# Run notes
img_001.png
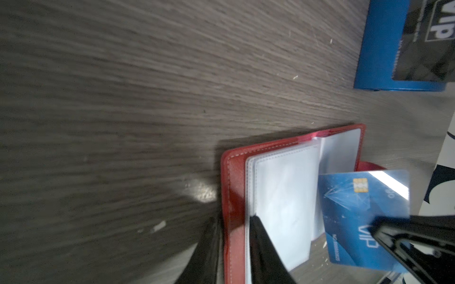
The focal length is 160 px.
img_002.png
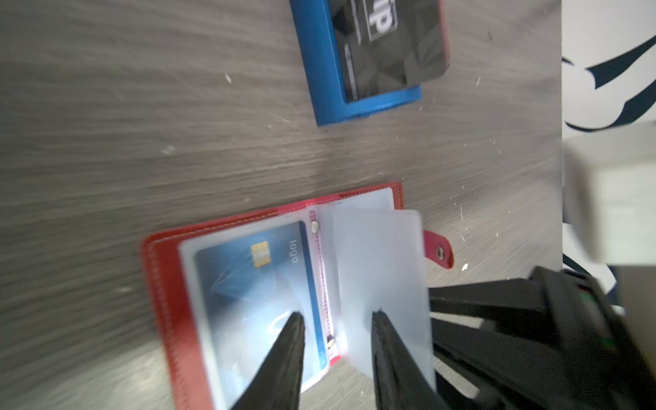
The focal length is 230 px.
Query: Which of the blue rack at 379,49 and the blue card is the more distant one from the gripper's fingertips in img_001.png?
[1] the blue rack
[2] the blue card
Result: 1
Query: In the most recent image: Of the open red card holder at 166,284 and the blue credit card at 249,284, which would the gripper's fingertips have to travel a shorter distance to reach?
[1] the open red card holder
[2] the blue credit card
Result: 2
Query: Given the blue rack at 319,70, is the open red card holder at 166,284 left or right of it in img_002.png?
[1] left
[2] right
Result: 1
